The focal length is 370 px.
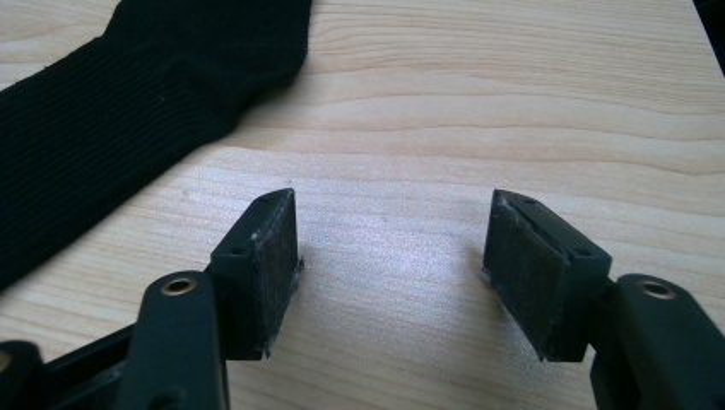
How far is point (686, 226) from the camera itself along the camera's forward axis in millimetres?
111

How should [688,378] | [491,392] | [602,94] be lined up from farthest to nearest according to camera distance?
1. [602,94]
2. [491,392]
3. [688,378]

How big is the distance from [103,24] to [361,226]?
0.490ft

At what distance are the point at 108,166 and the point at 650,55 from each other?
0.207 metres

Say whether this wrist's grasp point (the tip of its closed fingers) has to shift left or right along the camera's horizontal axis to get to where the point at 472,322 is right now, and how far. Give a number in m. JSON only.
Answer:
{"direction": "right", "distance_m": 0.020}

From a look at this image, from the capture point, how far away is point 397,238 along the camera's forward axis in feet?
0.360

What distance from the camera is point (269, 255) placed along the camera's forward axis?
0.071m

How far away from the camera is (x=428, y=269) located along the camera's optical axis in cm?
10.5

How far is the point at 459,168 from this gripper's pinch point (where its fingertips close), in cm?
3.1

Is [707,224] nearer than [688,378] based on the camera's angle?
No

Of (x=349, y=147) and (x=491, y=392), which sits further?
(x=349, y=147)

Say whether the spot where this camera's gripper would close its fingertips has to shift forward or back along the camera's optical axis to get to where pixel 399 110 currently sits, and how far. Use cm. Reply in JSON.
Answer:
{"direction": "forward", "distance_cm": 2.3}

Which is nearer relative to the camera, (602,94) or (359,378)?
(359,378)

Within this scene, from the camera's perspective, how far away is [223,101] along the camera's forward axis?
0.424 feet

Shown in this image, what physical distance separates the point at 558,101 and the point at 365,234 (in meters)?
0.090

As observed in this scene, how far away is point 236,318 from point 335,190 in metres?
0.058

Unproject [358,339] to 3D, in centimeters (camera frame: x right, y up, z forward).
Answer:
(-0.1, -3.5, 9.6)

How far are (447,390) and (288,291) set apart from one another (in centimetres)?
4.5

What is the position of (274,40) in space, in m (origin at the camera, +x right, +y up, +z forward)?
(-0.035, 0.067, 0.150)

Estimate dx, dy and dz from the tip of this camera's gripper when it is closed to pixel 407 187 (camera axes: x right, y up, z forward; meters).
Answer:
(0.006, 0.012, 0.006)

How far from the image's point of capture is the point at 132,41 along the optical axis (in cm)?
14.6

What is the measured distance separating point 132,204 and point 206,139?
0.031 meters

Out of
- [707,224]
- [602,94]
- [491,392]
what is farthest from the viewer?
[602,94]

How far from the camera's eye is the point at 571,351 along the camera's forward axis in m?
0.068

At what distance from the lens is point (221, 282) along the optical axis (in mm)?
65

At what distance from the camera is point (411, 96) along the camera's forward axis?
0.454 feet

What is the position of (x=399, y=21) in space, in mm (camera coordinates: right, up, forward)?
(16, 80, 161)
